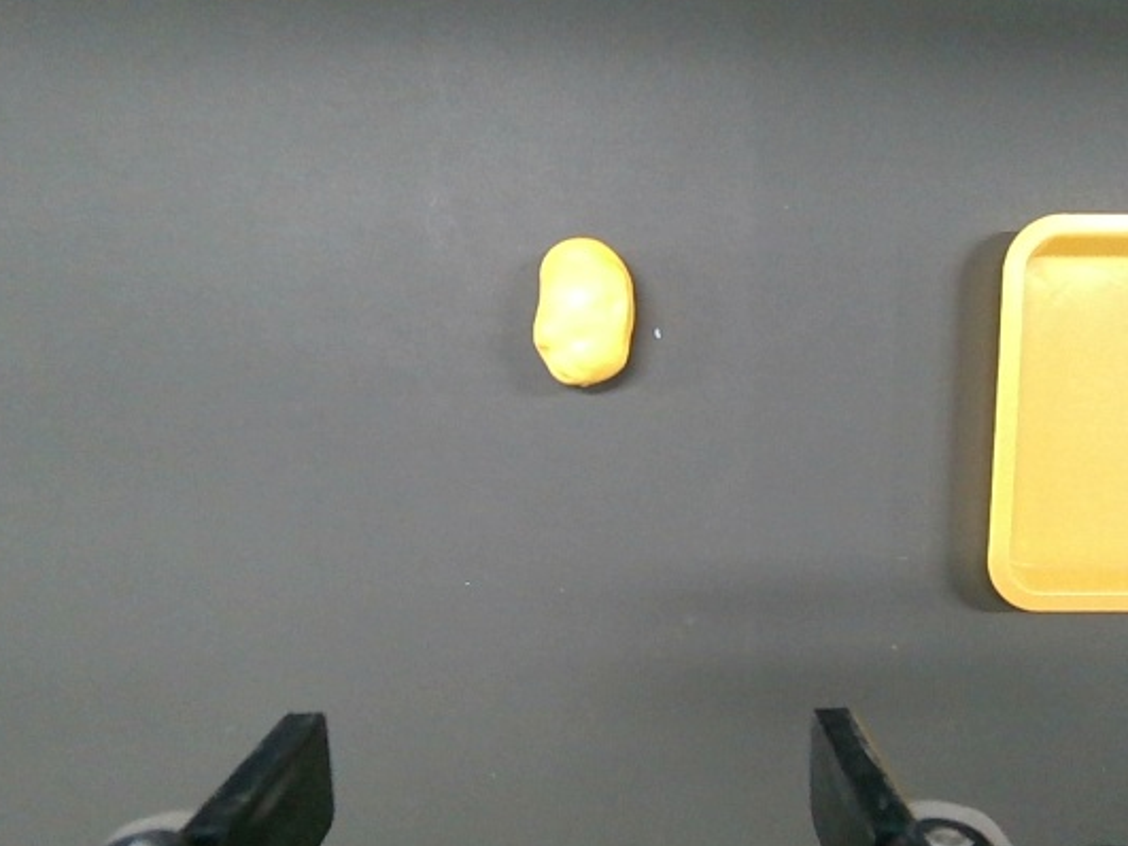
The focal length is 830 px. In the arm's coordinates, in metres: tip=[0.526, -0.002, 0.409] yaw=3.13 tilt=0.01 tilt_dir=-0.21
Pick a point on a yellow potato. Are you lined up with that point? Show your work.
Yellow potato: at (583, 326)
Going straight down, the gripper lands at: (619, 493)
Gap right in the image ~ -0.020 m
Gap up in the image ~ 0.112 m
Image right, in the arm's axes = (cos(yaw), sin(yaw)) = (cos(3.13), sin(3.13)) = (-1.000, 0.012)
Image up, in the arm's axes = (-sin(yaw), cos(yaw)) = (-0.012, -1.000)
Move = gap right * image right + gap up * image up = -0.020 * (-1.000, 0.012) + 0.112 * (-0.012, -1.000) = (0.019, -0.112) m
Target = tip + move = (0.526, -0.002) + (0.019, -0.112) = (0.545, -0.114) m
Length of the move = sqrt(0.019**2 + (-0.112)**2) = 0.114 m
Lined up (within 0.02 m)? 0.114 >= 0.02, so no
